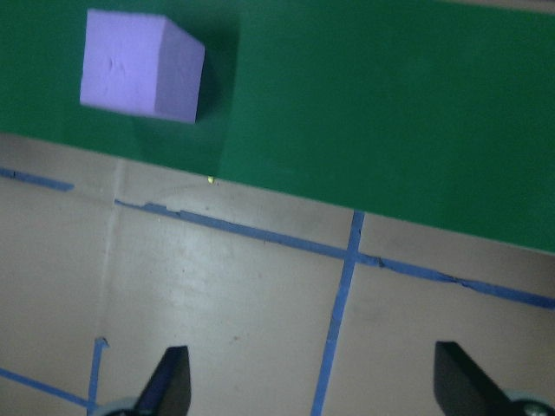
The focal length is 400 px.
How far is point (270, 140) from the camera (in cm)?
30.5
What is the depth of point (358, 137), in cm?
29.0
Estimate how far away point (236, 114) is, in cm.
31.0
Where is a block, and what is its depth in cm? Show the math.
Location: (141, 61)
Endpoints: (84, 56), (200, 72)
Apparent size = sqrt((200 - 84)**2 + (72 - 56)**2) = 117 px
Real size ~ 7.9 cm
Distance from the camera = focal length * real size / apparent size = 400 * 7.9 / 117 = 27.0 cm
